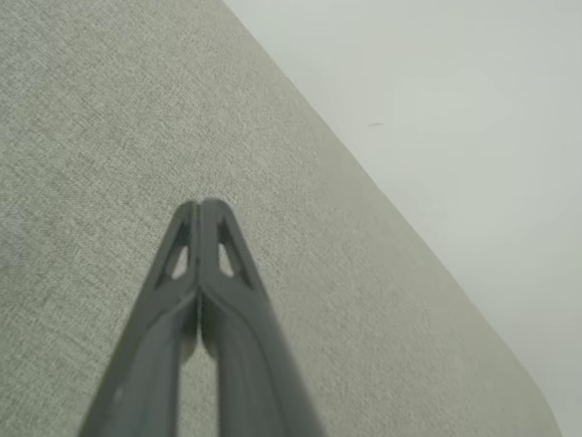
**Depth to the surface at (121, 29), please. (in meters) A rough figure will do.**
The surface at (121, 29) sits about 0.24 m away.

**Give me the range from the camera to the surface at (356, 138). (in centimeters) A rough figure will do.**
I'd estimate 69 cm.

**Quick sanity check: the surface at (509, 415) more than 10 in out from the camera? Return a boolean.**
true

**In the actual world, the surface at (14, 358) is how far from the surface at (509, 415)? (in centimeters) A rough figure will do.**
Looks like 48 cm.

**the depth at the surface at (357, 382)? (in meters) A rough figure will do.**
The surface at (357, 382) sits about 0.28 m away.

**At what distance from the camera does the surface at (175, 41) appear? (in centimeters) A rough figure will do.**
About 29 cm from the camera.

